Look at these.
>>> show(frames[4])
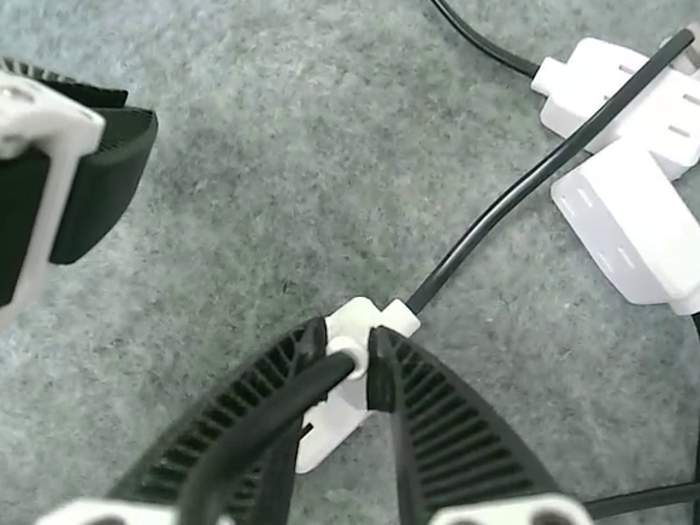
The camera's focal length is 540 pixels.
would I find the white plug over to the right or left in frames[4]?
Right.
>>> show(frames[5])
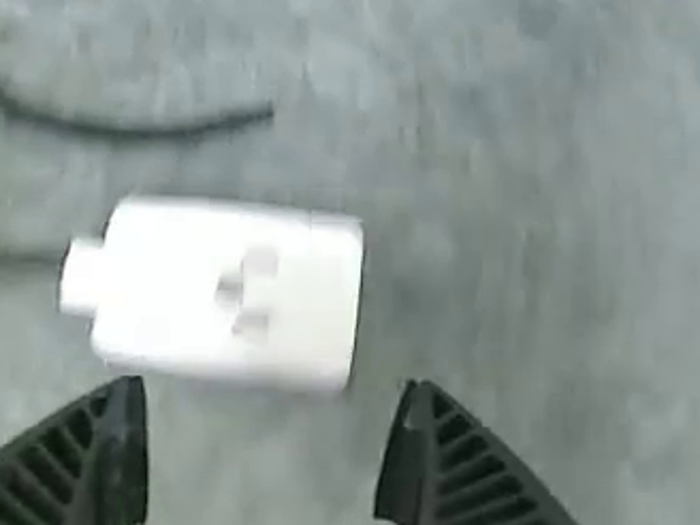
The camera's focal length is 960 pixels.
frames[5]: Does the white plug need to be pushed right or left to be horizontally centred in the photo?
Right.
